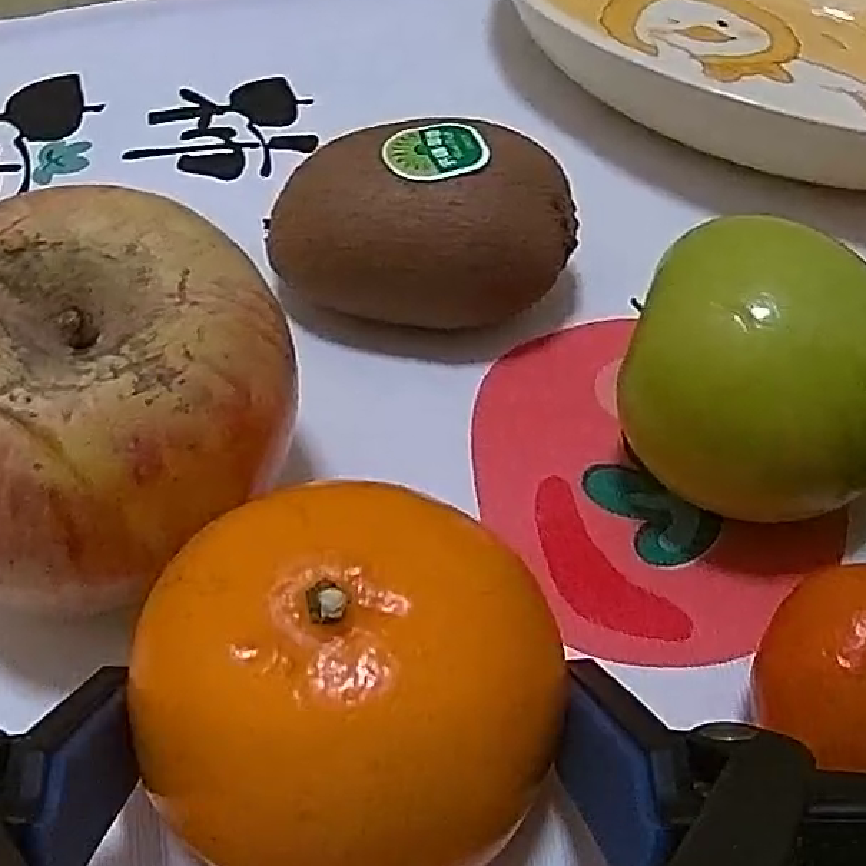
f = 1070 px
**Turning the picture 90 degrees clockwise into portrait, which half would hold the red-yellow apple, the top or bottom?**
top

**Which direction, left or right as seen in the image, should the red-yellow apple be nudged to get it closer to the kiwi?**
right

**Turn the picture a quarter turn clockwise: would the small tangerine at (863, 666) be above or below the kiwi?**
below

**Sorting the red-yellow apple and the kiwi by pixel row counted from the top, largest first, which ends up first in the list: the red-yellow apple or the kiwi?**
the red-yellow apple

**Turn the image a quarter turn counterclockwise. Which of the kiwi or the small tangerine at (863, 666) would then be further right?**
the small tangerine

